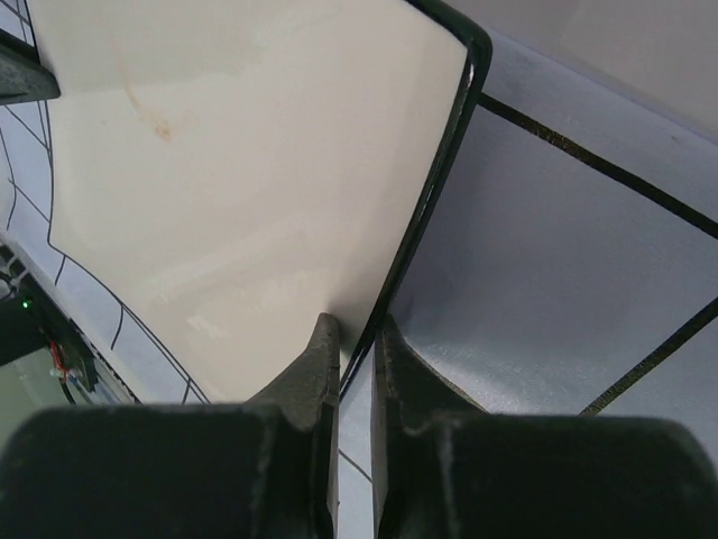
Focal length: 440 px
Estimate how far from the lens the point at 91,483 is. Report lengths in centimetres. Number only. 3.1
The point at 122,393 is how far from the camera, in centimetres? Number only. 42.5
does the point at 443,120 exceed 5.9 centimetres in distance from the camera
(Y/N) Y
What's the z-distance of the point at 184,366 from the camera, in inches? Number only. 10.7
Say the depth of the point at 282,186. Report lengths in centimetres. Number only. 15.1
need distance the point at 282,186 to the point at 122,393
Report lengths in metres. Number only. 0.374
